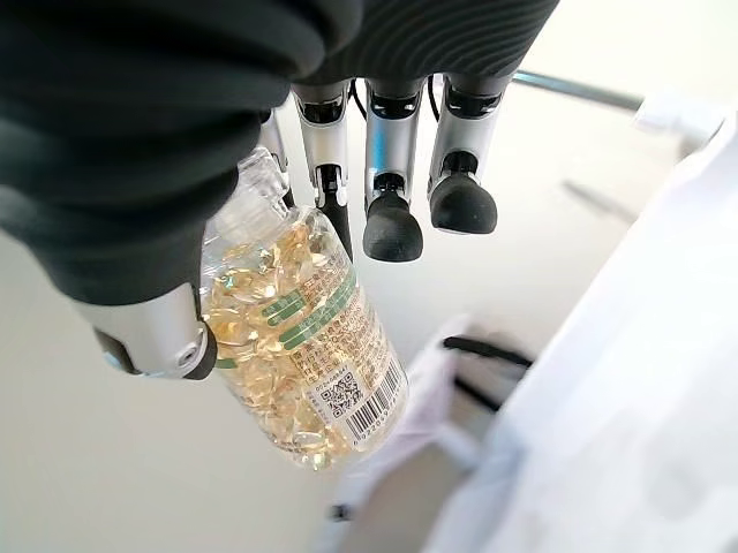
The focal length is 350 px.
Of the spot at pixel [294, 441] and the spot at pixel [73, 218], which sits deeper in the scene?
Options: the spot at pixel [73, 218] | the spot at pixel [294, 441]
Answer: the spot at pixel [294, 441]
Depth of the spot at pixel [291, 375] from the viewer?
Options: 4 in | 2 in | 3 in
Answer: 4 in
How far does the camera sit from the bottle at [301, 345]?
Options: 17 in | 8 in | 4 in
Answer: 4 in
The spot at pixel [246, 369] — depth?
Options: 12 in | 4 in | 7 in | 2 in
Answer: 4 in
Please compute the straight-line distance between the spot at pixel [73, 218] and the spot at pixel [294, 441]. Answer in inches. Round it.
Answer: 3 in
